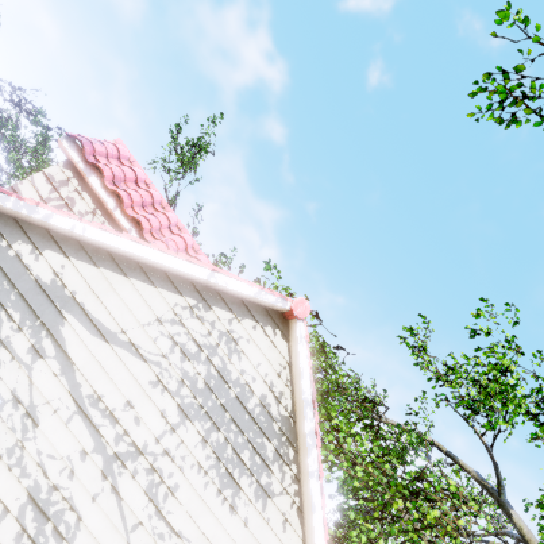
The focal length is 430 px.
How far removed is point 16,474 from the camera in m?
4.90

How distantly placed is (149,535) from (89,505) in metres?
0.87

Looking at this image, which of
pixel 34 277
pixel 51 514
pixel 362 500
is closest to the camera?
pixel 51 514

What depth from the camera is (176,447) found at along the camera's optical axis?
5801mm

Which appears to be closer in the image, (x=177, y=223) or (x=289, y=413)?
(x=289, y=413)

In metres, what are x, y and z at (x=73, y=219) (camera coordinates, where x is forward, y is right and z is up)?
(6.00, -2.85, 0.75)

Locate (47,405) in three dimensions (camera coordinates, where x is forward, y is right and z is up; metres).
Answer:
(5.23, -2.84, -1.68)

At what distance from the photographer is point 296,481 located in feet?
21.3

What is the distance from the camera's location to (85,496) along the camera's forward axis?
17.0 feet

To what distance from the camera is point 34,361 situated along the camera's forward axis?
17.3ft

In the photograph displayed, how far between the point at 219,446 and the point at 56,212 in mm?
3927

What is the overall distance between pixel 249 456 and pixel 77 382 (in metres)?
2.64

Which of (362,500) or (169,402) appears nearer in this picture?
(169,402)

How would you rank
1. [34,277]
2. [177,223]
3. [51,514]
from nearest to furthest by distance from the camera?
1. [51,514]
2. [34,277]
3. [177,223]

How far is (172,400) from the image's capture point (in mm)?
5937

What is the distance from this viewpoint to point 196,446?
5.93 m

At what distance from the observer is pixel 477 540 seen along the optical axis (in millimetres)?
18054

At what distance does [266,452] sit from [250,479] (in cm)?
44

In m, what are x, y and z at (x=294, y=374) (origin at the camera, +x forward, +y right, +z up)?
(6.81, 0.33, -1.62)

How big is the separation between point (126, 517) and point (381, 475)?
5.54m

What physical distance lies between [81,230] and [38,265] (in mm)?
731

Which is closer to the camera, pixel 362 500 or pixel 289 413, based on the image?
pixel 289 413

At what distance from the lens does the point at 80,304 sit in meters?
5.67
